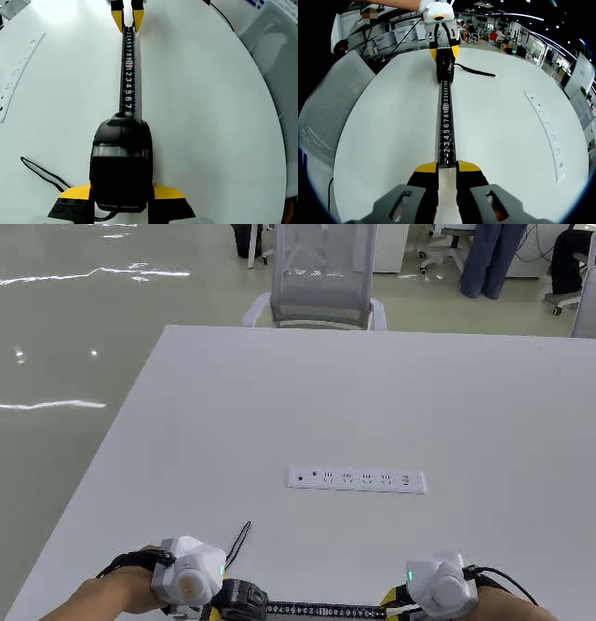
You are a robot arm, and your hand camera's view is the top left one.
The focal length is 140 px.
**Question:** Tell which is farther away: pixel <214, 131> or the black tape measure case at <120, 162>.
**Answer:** pixel <214, 131>

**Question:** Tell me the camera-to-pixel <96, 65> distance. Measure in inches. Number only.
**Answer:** 9.0

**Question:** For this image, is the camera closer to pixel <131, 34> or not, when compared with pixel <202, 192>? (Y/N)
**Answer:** N

